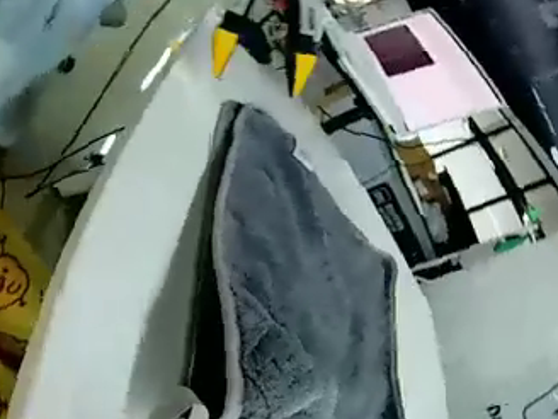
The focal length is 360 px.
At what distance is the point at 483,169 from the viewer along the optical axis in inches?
148.91

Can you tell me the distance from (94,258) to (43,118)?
1.130m

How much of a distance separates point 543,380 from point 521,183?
230.4cm

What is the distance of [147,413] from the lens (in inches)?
5.54

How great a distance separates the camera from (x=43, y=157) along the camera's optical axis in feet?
3.084

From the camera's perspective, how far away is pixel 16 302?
0.309 meters

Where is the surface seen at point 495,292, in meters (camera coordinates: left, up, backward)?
(-1.723, -0.574, -2.405)

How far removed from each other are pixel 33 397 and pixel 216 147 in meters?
0.246

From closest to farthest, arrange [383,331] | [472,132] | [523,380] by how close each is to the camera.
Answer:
[383,331] → [523,380] → [472,132]

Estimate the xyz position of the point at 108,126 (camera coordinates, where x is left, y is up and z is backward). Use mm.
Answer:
(640, 337, -1240)

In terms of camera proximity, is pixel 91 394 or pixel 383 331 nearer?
pixel 91 394

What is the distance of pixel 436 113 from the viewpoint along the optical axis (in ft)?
2.137

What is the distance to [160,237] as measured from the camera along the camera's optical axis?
0.670 feet

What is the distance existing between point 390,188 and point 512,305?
1360 mm

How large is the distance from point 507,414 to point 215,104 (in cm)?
275.7

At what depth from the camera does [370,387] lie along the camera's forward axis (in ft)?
1.111

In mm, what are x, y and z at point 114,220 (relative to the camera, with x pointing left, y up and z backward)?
(88, -4, -180)

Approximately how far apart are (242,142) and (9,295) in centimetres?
30.1

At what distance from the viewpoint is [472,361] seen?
223.7cm

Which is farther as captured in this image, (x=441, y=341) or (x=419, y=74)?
(x=441, y=341)

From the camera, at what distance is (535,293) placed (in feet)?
7.267

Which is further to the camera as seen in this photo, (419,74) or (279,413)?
(419,74)

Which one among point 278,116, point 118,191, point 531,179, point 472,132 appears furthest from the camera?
point 472,132
